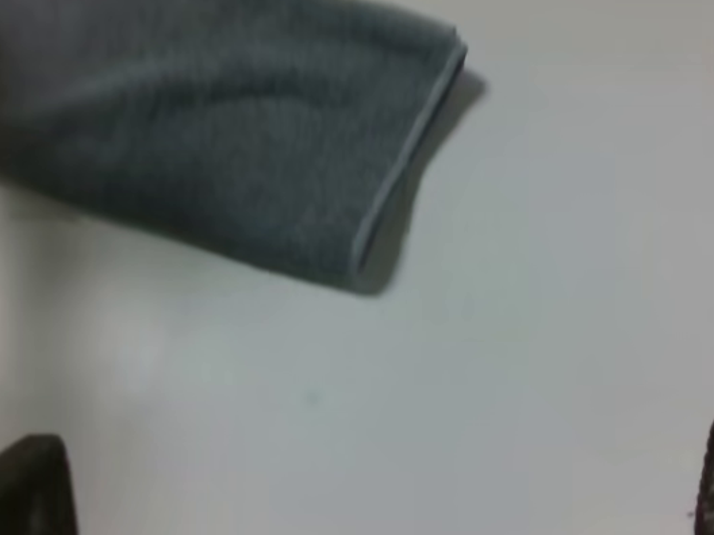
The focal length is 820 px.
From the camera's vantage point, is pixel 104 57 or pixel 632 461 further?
pixel 104 57

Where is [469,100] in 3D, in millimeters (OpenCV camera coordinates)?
(67, -99, 490)

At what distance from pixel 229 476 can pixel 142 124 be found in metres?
0.205

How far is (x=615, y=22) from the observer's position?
19.98 inches

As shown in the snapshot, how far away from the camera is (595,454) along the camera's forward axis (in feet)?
1.375

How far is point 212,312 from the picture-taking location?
1.465ft

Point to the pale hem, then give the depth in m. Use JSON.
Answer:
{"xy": [391, 183], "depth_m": 0.459}

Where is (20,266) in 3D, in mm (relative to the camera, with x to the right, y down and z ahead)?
(-184, 0, 456)

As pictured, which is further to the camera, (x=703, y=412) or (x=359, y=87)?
(x=359, y=87)

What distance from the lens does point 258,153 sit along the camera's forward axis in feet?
1.545

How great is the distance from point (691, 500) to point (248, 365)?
0.234 metres

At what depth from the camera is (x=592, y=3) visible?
51.2cm

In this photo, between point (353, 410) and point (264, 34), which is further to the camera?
point (264, 34)

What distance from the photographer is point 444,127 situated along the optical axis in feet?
1.589

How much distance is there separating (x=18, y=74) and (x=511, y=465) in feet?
1.165

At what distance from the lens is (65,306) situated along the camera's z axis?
0.448 meters

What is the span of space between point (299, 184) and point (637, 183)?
19.2 cm

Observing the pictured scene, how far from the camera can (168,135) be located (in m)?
0.474
